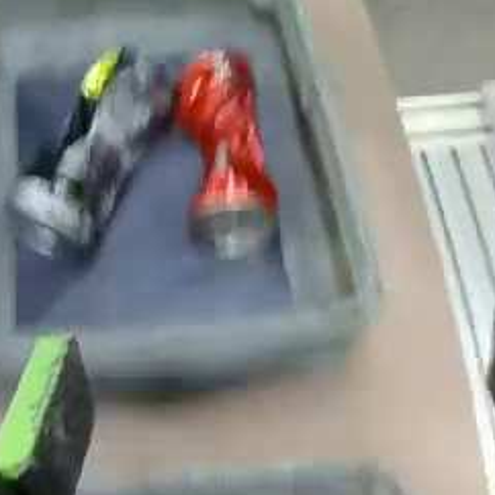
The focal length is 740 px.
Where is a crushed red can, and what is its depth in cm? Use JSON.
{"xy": [234, 209], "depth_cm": 40.4}
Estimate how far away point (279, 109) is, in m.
0.487
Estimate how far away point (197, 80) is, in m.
0.457
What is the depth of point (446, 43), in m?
1.672
